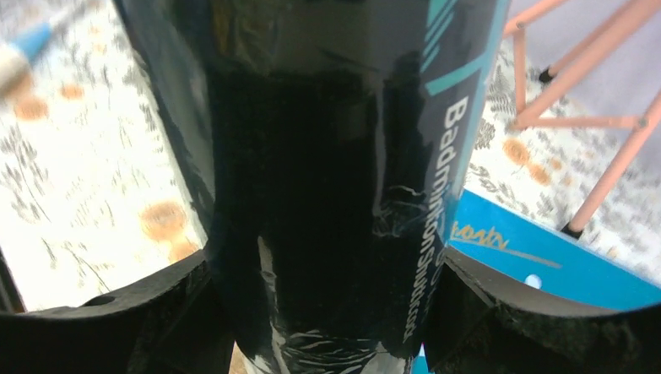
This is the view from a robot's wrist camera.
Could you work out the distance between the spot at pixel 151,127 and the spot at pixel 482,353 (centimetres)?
37.7 centimetres

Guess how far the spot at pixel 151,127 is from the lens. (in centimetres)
37.1 centimetres

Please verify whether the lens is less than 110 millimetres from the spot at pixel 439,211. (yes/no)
Yes

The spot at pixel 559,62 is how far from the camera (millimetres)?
519 millimetres

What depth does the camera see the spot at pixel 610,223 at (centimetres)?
45.2 centimetres

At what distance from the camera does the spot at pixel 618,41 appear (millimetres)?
346 millimetres

